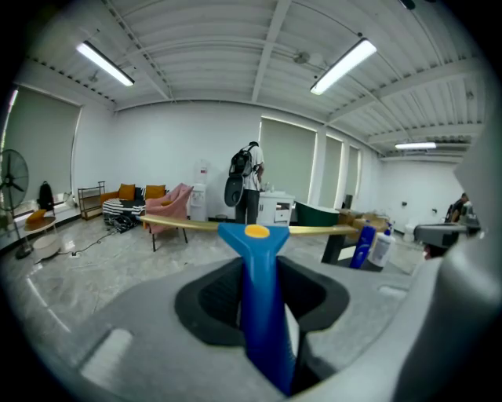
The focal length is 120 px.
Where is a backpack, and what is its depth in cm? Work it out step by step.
Position in the image: (241, 165)
Opposite edges: (231, 159), (252, 161)
Size in pixels = sqrt((252 - 231)^2 + (161 - 159)^2) = 21 px
Real size: about 30.7 cm
Distance from the camera = focal length * real size / size in pixels = 120 * 30.7 / 21 = 175.4 cm
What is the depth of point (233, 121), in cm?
226.0
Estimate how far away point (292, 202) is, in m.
2.291
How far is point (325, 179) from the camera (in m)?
2.998
